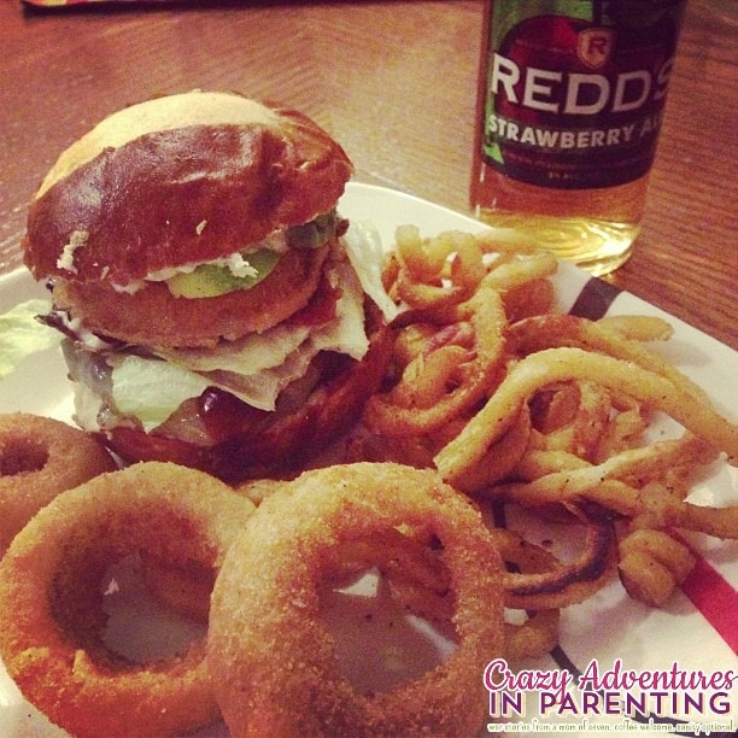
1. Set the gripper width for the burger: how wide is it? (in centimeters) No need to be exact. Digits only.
10
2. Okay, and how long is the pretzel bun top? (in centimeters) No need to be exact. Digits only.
10
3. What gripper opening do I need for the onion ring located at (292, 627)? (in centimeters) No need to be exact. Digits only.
8
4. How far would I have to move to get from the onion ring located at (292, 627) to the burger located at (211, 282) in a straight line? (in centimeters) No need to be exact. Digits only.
12
